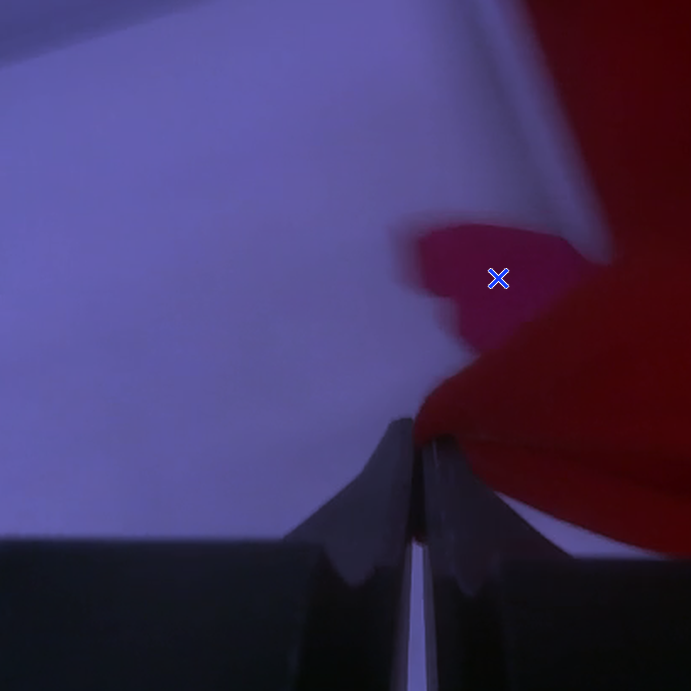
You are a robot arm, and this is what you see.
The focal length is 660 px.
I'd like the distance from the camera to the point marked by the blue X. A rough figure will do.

~46 centimetres

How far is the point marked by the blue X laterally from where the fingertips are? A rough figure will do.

Right: 6 centimetres

